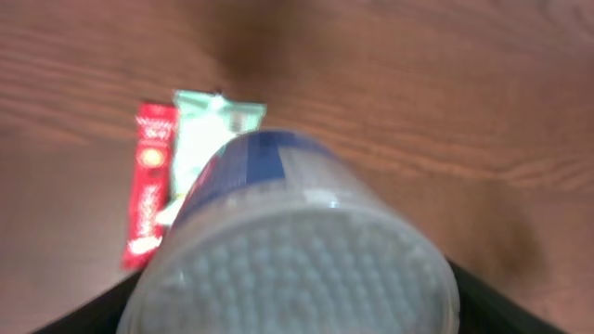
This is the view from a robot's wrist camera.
Not the pixel distance, the real one: how far is the spot at 496,215 from the spot at 134,262, in millimetres? A rough figure will do.

461 mm.

Can you tell if the spot at 451,256 is closer to the camera than the spot at 96,106? True or false?

False.

Which is the far one, the spot at 496,215 or the spot at 64,70?

The spot at 496,215.

what depth is the spot at 479,85 at
[millimetres] A rough figure will do.

410 mm.

Report the depth value at the spot at 331,31. [millimetres] A rough figure will do.

342 mm.

Tell me the distance between the spot at 96,106 and the spot at 331,31. [millimetres] A rough figure will do.

254 mm.

